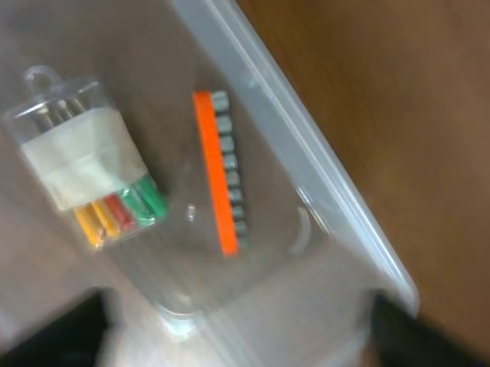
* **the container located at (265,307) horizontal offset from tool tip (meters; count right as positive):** +0.026
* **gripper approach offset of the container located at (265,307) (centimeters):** 14.4
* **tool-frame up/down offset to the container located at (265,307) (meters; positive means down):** +0.146
